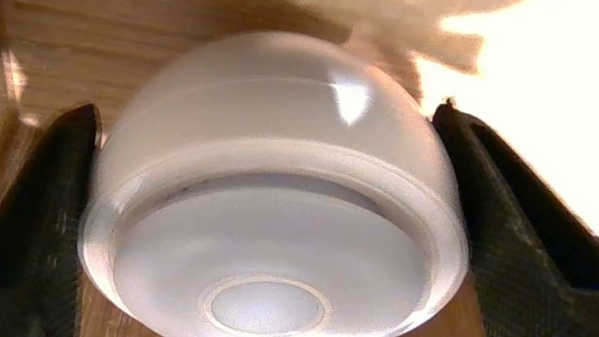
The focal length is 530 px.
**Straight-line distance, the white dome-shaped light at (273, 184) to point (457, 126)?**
roughly 1.7 inches

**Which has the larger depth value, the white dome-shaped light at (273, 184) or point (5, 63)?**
point (5, 63)

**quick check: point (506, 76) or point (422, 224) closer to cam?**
point (422, 224)

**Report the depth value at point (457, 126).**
roughly 4.2 inches

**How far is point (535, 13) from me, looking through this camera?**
roughly 6.2 inches

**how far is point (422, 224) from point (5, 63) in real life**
roughly 5.7 inches

